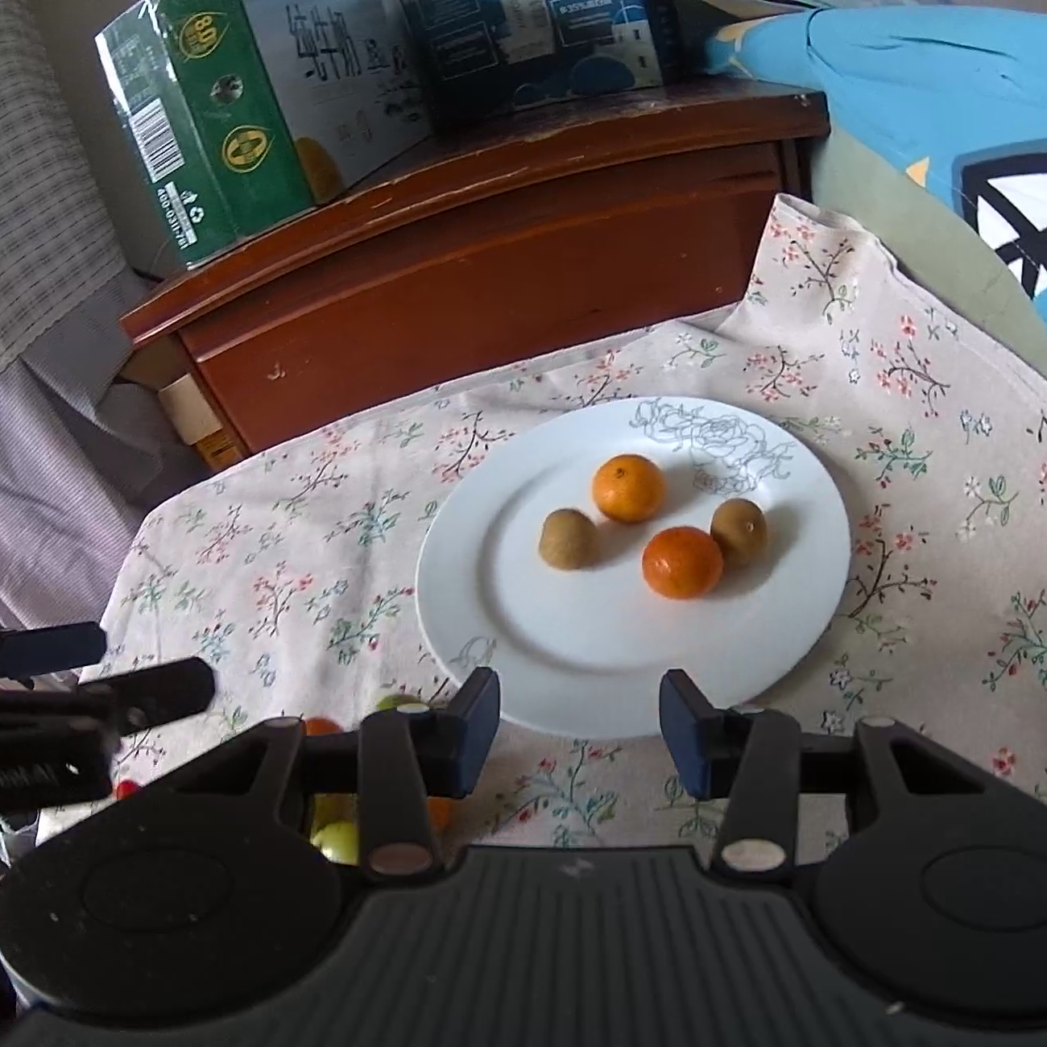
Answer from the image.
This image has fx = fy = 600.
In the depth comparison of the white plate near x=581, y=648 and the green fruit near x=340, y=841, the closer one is the green fruit.
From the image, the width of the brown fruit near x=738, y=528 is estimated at 23 mm.
